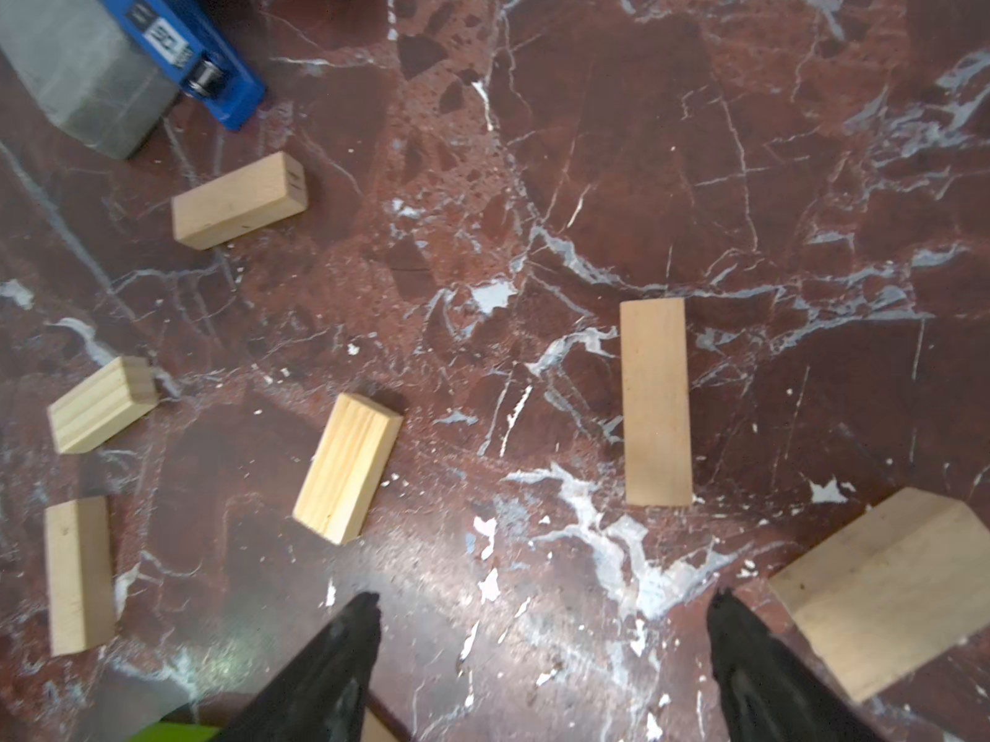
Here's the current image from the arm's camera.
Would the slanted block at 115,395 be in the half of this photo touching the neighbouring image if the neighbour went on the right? no
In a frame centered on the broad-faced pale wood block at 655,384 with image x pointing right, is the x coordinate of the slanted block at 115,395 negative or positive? negative
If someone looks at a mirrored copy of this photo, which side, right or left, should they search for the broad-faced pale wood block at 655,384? left
